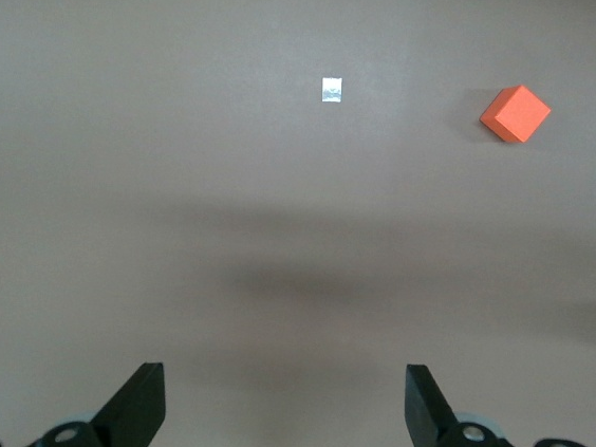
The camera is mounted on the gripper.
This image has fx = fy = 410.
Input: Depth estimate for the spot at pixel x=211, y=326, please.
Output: ~59.9 cm
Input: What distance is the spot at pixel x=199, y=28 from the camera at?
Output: ~50.9 cm
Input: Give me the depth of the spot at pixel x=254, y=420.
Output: ~63.3 cm
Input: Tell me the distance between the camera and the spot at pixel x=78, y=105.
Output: ~53.5 cm
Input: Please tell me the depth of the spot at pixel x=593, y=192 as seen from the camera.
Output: ~53.7 cm
